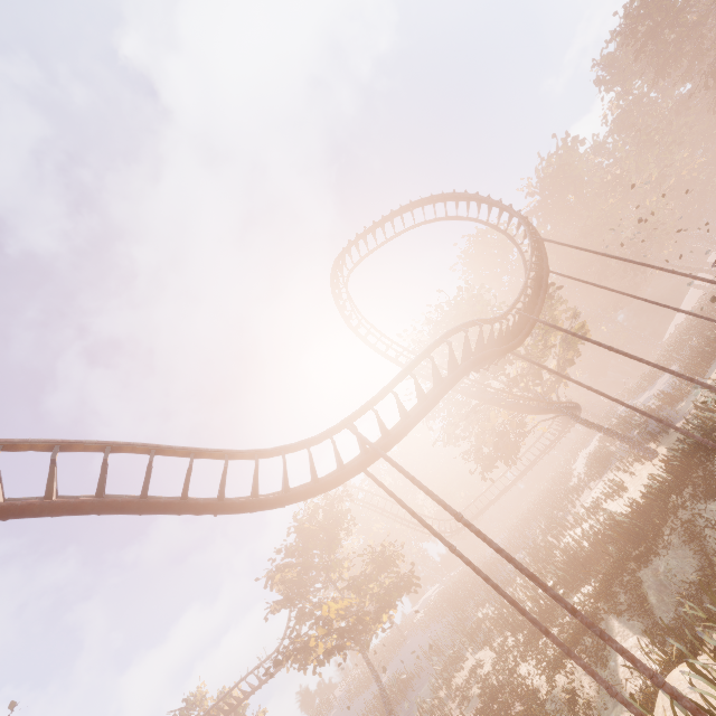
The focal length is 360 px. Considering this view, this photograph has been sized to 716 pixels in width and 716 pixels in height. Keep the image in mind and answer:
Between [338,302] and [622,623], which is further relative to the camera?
[338,302]

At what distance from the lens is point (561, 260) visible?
68.6 metres

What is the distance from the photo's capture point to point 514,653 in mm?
20250

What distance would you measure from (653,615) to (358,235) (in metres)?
24.4

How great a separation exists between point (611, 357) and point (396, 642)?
187 ft

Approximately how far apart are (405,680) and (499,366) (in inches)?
1238

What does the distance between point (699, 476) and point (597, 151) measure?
3577 inches

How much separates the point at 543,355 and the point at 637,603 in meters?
17.4

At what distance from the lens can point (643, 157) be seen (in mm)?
57469

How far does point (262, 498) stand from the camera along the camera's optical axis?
977 cm

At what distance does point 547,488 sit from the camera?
49969 mm

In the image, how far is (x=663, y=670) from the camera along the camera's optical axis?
942cm

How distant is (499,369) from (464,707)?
1972cm

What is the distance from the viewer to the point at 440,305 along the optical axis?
3266 cm

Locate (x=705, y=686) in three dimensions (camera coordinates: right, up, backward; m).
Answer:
(7.74, -7.32, -7.98)

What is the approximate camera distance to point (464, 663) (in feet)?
84.1

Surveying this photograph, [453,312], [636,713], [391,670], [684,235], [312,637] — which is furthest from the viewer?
[684,235]

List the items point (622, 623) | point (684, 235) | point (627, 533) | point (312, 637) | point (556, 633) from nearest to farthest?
point (622, 623), point (627, 533), point (556, 633), point (312, 637), point (684, 235)

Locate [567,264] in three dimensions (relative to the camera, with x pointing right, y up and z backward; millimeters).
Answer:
(35284, 15713, -60219)

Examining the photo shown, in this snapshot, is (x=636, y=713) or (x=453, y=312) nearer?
(x=636, y=713)

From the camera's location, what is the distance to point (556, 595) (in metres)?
7.10

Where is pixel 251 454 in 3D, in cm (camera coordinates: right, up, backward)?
(-289, -261, -967)

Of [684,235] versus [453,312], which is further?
[684,235]
